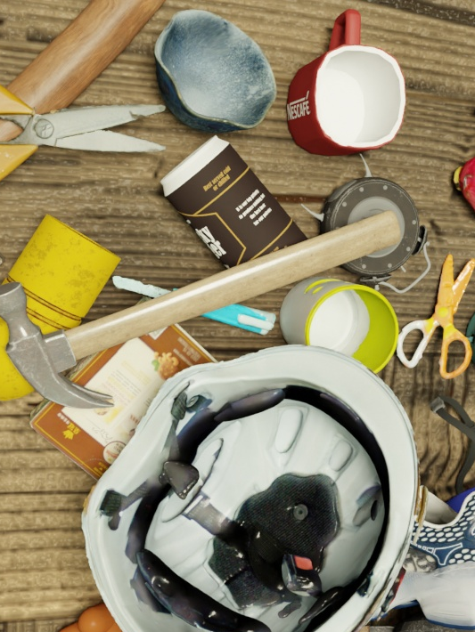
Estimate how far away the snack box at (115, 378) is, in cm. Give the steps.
Endpoints: (181, 327), (58, 450)
True size ≈ 15.5 cm
Size in the image = √((181 - 58)² + (450 - 327)²) = 174 px
Focal length ≈ 820 px
Depth = focal length · true size / size in the image = 820 · 15.5 / 174 = 73.0 cm
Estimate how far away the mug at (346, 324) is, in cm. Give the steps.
Endpoints: (282, 301), (397, 338)
True size ≈ 10.8 cm
Size in the image = √((397 - 282)² + (338 - 301)²) = 121 px
Depth = focal length · true size / size in the image = 820 · 10.8 / 121 = 73.2 cm
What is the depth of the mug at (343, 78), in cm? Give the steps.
Endpoints: (348, 9), (348, 155)
True size ≈ 12.6 cm
Size in the image = 155 - 9 = 146 px
Depth = focal length · true size / size in the image = 820 · 12.6 / 146 = 70.8 cm
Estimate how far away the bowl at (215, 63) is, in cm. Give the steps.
Endpoints: (212, 13), (212, 132)
True size ≈ 10.1 cm
Size in the image = 132 - 13 = 119 px
Depth = focal length · true size / size in the image = 820 · 10.1 / 119 = 69.6 cm
